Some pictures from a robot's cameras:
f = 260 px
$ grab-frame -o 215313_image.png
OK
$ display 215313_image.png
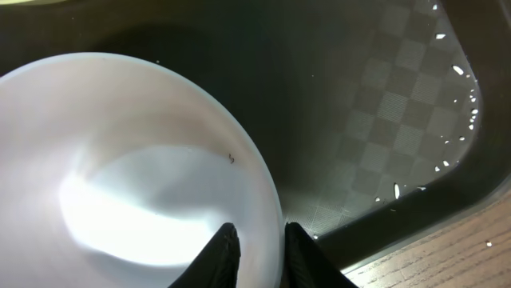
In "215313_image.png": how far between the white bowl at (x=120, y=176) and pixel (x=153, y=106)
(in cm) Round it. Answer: roughly 4 cm
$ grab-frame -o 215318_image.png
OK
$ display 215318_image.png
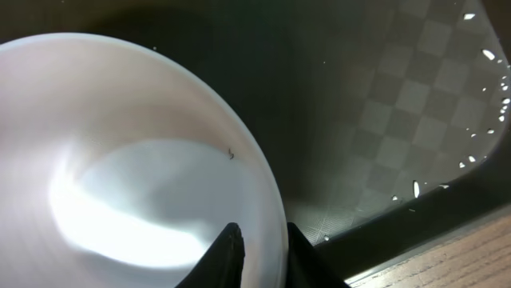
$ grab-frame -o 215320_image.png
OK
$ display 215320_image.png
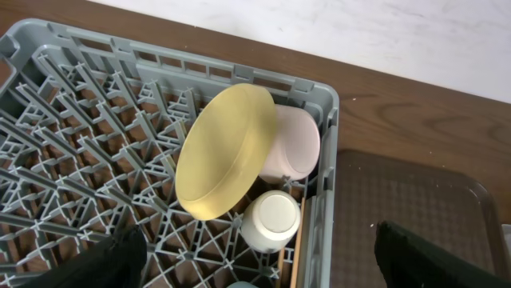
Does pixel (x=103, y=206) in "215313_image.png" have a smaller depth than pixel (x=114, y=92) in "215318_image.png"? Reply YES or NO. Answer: NO
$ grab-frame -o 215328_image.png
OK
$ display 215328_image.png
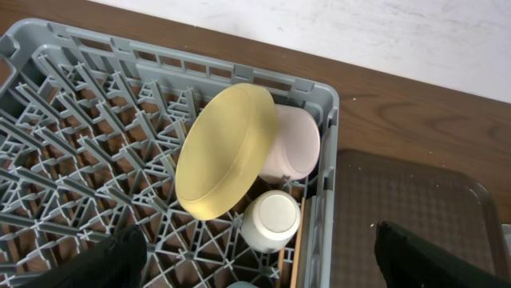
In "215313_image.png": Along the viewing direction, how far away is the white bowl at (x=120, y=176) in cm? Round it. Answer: roughly 11 cm
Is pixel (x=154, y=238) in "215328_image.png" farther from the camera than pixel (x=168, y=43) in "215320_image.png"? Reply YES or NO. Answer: NO
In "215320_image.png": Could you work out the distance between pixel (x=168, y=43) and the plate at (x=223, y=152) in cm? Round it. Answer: roughly 35 cm
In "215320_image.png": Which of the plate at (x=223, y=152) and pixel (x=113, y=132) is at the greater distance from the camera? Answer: pixel (x=113, y=132)
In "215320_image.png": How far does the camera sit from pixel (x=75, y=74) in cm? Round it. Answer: roughly 45 cm
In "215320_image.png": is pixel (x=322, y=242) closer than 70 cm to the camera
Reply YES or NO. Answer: YES
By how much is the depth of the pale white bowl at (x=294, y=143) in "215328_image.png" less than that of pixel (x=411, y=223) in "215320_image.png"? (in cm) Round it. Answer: 8 cm
